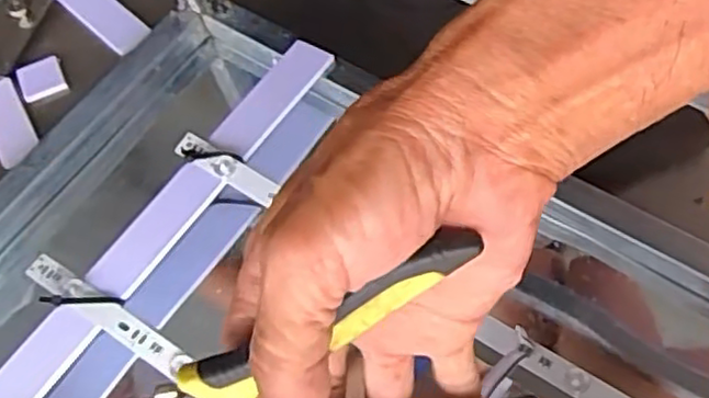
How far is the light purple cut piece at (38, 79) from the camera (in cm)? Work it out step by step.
Edge pixels: (18, 88), (63, 71)
Real span ~ 3.2 cm
Apparent span = sqrt((63 - 18)**2 + (88 - 71)**2) = 48 px
Focal length ~ 720 px
Distance from the camera = focal length * real span / apparent span = 720 * 3.2 / 48 = 48.0 cm
